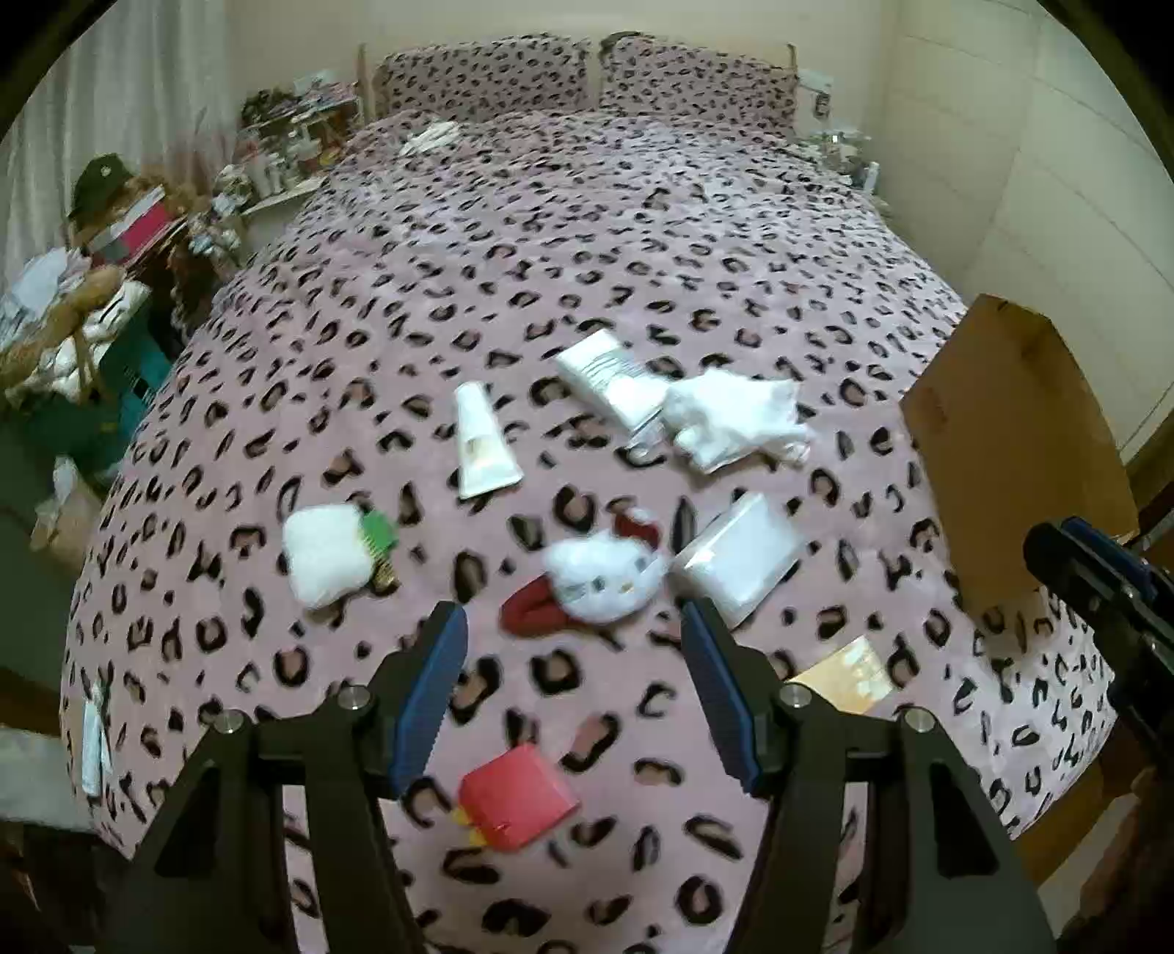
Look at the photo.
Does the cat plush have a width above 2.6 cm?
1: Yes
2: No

1

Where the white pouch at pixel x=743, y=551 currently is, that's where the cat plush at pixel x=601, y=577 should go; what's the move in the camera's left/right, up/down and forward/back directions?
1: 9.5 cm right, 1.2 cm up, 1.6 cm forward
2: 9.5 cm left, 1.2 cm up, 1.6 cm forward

1

